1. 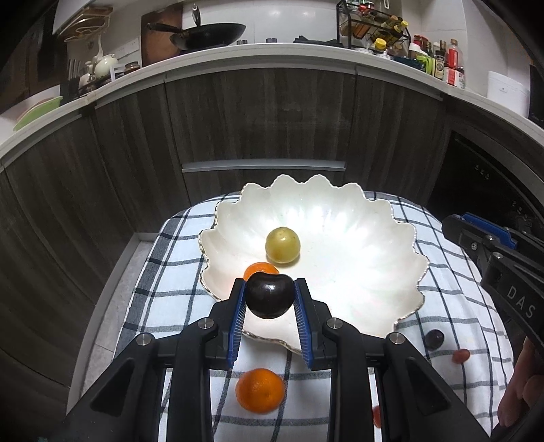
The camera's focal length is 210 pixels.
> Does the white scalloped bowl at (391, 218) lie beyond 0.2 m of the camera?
Yes
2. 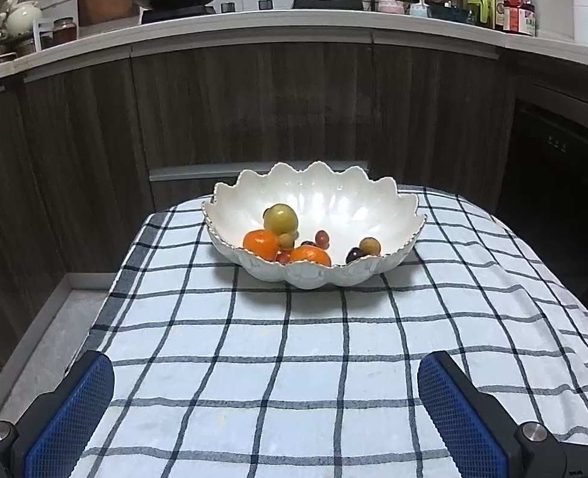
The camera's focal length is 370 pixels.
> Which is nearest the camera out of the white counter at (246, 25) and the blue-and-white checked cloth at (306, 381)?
blue-and-white checked cloth
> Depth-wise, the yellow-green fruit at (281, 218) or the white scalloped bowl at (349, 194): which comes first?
yellow-green fruit
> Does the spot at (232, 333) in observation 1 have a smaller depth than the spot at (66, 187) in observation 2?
Yes
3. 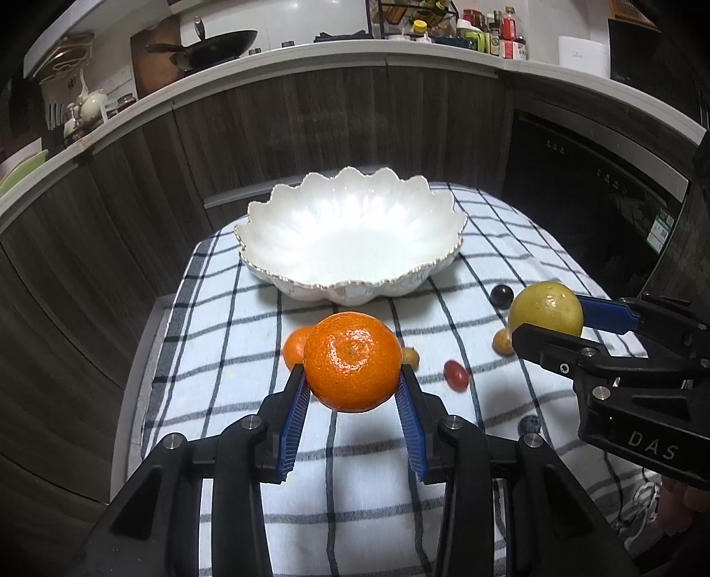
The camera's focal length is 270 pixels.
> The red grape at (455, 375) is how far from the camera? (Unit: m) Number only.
0.21
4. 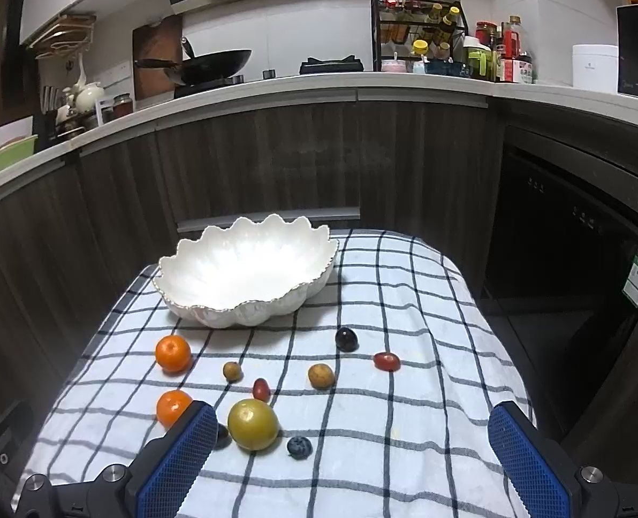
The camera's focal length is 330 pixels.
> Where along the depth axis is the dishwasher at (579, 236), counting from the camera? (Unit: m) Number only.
0.46
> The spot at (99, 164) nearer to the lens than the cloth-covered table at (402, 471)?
No
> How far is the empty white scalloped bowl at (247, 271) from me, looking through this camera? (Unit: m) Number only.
0.57
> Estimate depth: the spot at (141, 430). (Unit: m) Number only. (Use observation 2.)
0.26
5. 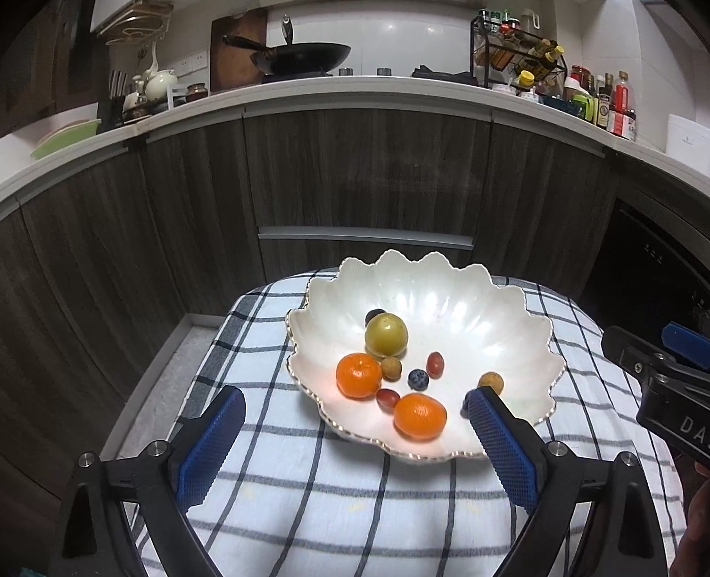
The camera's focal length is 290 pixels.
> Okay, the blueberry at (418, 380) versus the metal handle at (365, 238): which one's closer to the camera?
blueberry
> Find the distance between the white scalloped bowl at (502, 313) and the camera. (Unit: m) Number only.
0.33
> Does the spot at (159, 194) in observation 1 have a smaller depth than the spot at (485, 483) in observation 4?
No
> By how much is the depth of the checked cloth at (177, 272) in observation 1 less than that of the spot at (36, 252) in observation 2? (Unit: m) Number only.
0.65
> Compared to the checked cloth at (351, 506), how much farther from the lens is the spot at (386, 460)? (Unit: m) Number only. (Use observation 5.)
0.04
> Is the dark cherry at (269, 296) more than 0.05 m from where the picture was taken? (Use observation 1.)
Yes
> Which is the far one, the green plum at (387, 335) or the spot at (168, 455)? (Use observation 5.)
green plum at (387, 335)
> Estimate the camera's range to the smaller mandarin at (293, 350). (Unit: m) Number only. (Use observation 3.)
0.22
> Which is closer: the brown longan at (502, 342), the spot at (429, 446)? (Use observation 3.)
spot at (429, 446)
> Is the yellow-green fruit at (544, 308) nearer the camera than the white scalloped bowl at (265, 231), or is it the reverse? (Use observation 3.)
yellow-green fruit
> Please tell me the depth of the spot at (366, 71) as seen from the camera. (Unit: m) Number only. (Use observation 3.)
0.52
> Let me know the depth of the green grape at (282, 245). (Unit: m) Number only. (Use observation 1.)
0.26
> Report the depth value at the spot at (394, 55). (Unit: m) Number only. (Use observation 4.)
0.95
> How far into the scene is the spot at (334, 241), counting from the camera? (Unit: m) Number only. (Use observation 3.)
0.38
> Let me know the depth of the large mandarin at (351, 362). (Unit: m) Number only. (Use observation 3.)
0.10
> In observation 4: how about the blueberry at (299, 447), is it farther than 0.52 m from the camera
No
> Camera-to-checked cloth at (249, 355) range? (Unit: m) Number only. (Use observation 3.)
0.26
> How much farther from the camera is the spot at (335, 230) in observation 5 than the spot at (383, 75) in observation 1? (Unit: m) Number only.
0.32
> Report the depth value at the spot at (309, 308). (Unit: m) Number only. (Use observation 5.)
0.31
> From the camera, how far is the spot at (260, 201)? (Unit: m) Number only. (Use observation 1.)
0.33
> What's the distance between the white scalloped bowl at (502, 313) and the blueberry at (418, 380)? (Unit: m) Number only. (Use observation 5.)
0.15
